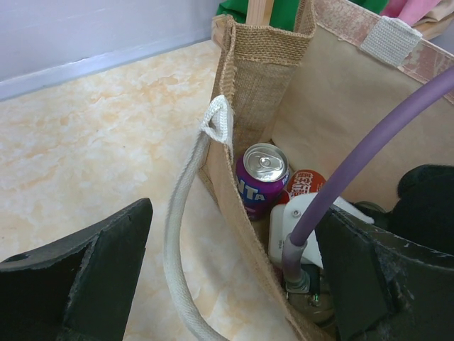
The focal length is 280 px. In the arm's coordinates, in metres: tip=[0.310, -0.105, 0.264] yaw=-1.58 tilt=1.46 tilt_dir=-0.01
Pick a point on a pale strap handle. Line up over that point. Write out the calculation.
Pale strap handle: at (218, 114)
Going straight down, the gripper lands at: (222, 292)
Gap right in the picture ≈ -0.011 m
Gap up in the picture ≈ 0.060 m
Picture right, in the arm's axes = (cos(yaw), sin(yaw)) = (cos(-1.58), sin(-1.58)) = (-0.009, -1.000)
Picture up, in the arm's axes = (-sin(yaw), cos(yaw)) = (1.000, -0.009)
Move = gap right · picture right + gap up · picture up = -0.011 · (-0.009, -1.000) + 0.060 · (1.000, -0.009) = (0.060, 0.010) m
New position = tip + move = (0.310, -0.105) + (0.060, 0.010) = (0.370, -0.095) m
Length of the move = √(0.060² + 0.010²) = 0.061 m
Lined up already (within 0.02 m)? 0.061 ≥ 0.02, so no
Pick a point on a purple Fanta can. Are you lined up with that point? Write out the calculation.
Purple Fanta can: at (262, 168)
Going straight down, the gripper lands at: (222, 292)
Gap right in the picture ≈ 0.041 m
Gap up in the picture ≈ 0.113 m
Picture right, in the arm's axes = (cos(yaw), sin(yaw)) = (cos(-1.58), sin(-1.58)) = (-0.009, -1.000)
Picture up, in the arm's axes = (-sin(yaw), cos(yaw)) = (1.000, -0.009)
Move = gap right · picture right + gap up · picture up = 0.041 · (-0.009, -1.000) + 0.113 · (1.000, -0.009) = (0.113, -0.042) m
New position = tip + move = (0.310, -0.105) + (0.113, -0.042) = (0.423, -0.147) m
Length of the move = √(0.113² + (-0.042)²) = 0.121 m
Lined up (within 0.02 m)? 0.121 ≥ 0.02, so no
